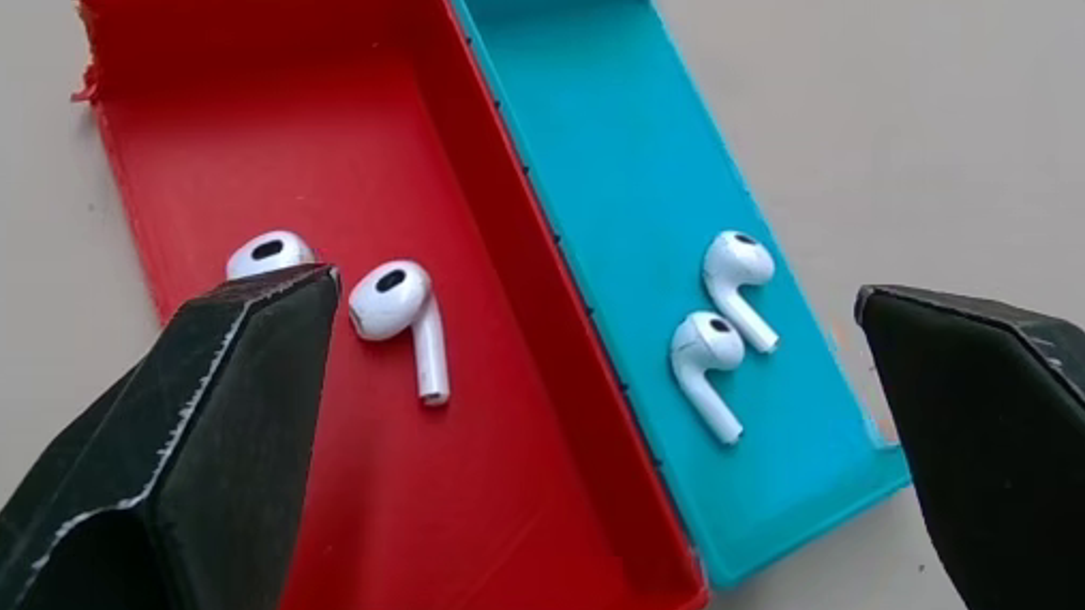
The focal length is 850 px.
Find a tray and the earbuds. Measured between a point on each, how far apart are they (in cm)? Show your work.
Tray: pixel (510, 292), depth ≈ 18.6 cm
Earbuds: pixel (715, 334), depth ≈ 18.8 cm
Offset across the image ≈ 4.7 cm
Depth offset = 18.8 - 18.6 = 0.2 cm
Straight-line distance = √(offset across the image² + depth offset²) = √(4.7² + 0.2²) = 4.7 cm
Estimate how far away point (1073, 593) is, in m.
0.070
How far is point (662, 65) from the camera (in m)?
0.230
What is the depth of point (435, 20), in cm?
18.6
